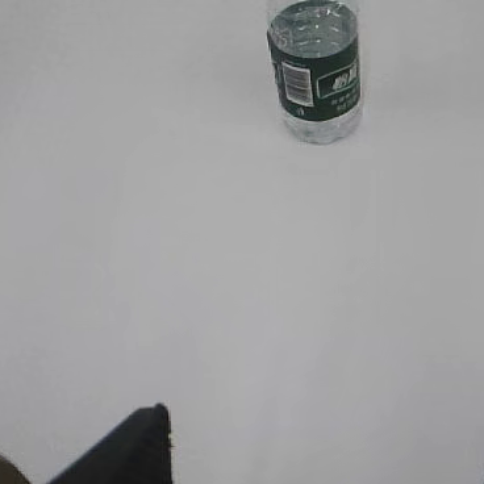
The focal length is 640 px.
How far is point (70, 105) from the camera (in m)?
0.513
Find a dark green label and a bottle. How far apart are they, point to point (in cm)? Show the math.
Dark green label: at (318, 86), depth ≈ 43.2 cm
Bottle: at (312, 33), depth ≈ 40.7 cm
Difference across the image ≈ 2.5 cm
Depth difference = 43.2 - 40.7 = 2.5 cm
Distance = √(difference across the image² + depth difference²) = √(2.5² + 2.5²) = 3.5 cm
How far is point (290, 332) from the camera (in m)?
0.394
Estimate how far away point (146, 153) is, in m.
0.482
